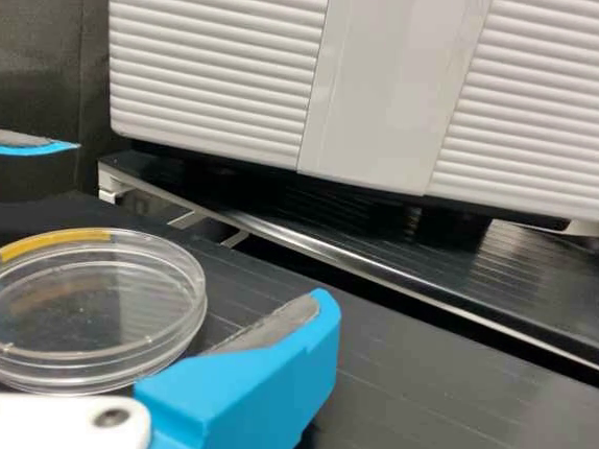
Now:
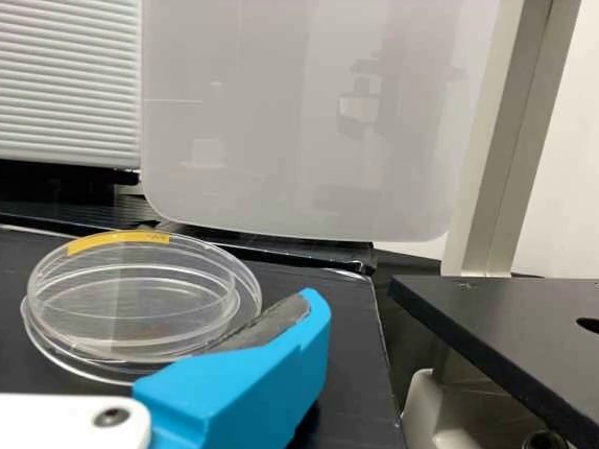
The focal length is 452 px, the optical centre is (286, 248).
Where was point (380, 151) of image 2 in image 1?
out of view
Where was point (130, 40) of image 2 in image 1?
out of view
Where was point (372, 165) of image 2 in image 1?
out of view
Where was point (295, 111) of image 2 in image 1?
out of view
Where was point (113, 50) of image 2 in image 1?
out of view
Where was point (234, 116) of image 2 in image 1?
out of view
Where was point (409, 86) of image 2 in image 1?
out of view
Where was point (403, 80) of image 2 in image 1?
out of view
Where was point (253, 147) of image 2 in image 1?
out of view
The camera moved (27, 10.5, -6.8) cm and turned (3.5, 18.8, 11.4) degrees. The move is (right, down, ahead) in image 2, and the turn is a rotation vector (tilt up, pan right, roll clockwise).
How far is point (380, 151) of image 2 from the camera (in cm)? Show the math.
Match in image 1: out of view, so can't triangulate
Depth by eye ≈ 28.4 cm
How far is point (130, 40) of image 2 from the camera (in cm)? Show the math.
Match in image 1: out of view, so can't triangulate
Depth by eye ≈ 32.9 cm
